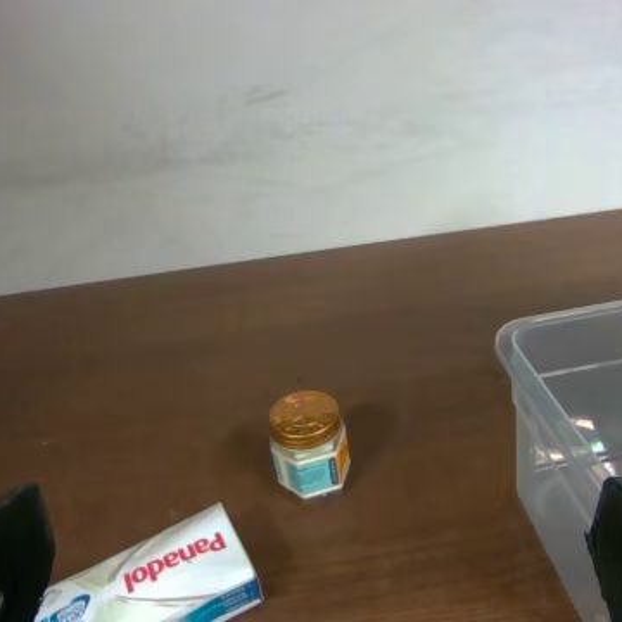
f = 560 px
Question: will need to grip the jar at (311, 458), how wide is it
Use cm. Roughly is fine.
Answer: Around 4 cm

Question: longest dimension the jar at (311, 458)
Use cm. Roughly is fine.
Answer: Around 6 cm

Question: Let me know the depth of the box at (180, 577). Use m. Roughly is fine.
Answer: Around 0.26 m

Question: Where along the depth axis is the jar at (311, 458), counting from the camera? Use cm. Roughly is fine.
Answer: Around 31 cm

